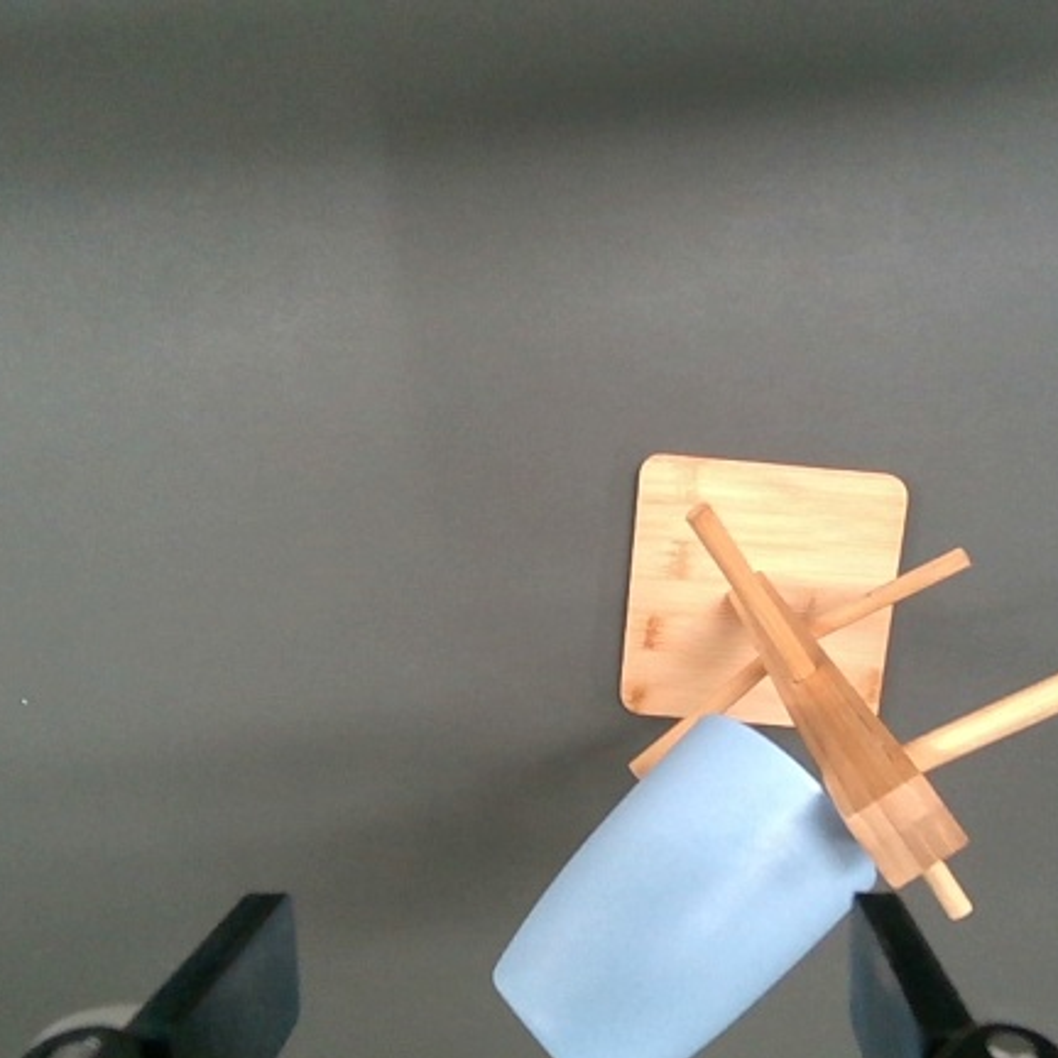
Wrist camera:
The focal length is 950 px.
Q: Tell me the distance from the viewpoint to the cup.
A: 26.7 centimeters
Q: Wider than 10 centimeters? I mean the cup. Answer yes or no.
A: no
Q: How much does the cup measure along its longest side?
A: 10.7 centimeters
